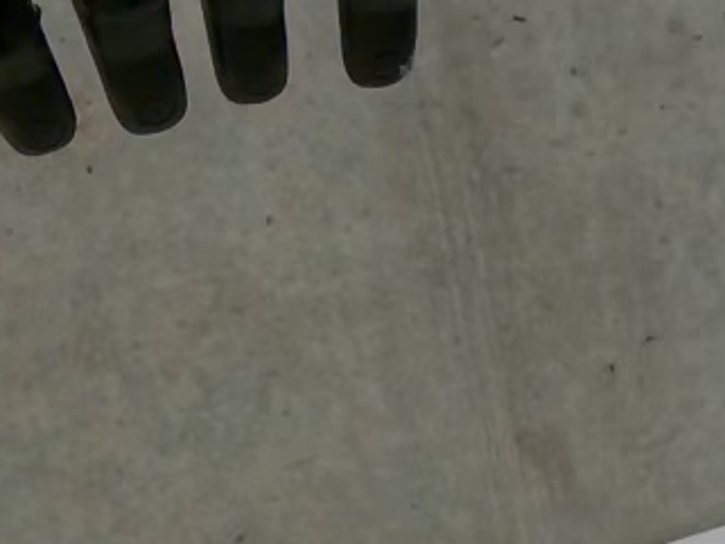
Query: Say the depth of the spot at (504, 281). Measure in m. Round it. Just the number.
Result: 0.67
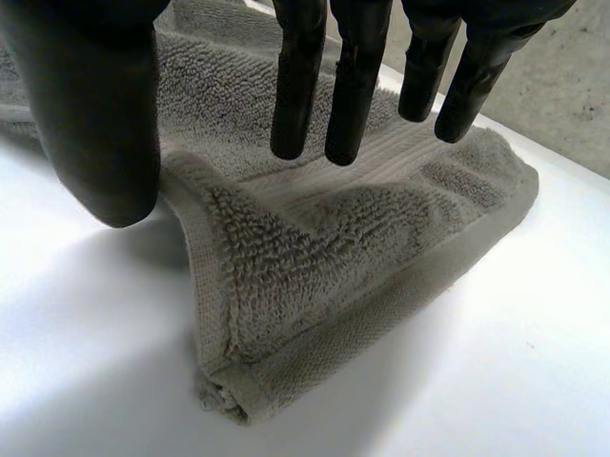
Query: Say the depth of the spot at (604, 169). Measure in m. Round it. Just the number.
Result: 0.58
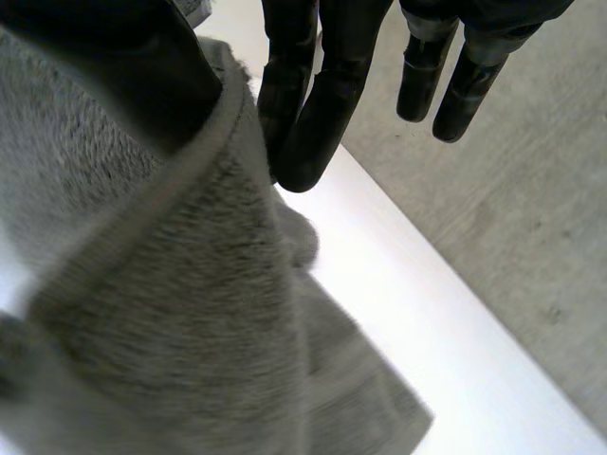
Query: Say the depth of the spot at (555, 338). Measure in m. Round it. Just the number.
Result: 0.56
